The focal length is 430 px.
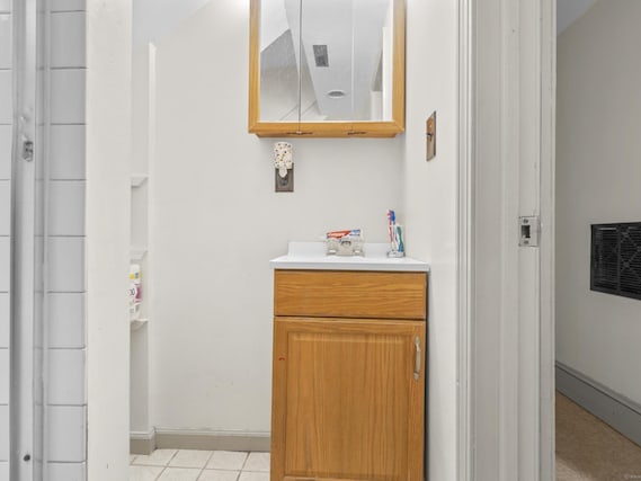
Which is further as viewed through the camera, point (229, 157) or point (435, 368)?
point (229, 157)

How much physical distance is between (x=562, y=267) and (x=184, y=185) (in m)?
2.07

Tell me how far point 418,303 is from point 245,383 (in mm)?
939

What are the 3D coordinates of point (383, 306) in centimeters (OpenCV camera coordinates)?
(21, 22, 143)

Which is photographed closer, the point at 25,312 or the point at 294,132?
the point at 25,312

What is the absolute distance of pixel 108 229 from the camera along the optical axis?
99cm

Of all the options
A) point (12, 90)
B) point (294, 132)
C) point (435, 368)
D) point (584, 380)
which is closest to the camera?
point (12, 90)

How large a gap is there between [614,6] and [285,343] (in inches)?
86.3

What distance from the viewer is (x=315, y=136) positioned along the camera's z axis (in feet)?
6.18

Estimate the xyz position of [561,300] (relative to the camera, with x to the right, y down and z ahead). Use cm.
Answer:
(137, 34, 244)

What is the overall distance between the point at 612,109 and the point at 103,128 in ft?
7.14

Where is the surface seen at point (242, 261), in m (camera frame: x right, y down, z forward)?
(-0.35, 0.10, 1.92)

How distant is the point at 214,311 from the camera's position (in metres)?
1.93

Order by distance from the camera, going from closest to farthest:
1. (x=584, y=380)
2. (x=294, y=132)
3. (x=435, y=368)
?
(x=435, y=368) < (x=294, y=132) < (x=584, y=380)

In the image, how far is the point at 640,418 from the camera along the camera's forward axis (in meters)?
1.80

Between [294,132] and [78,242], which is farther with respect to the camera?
[294,132]

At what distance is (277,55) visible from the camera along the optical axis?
1841mm

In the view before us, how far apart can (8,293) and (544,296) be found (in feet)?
3.60

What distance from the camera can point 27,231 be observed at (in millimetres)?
830

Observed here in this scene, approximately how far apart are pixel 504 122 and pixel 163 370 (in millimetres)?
1719

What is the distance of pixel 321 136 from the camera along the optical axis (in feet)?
6.18

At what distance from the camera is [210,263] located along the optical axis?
6.30 ft

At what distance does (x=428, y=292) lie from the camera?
1.41m
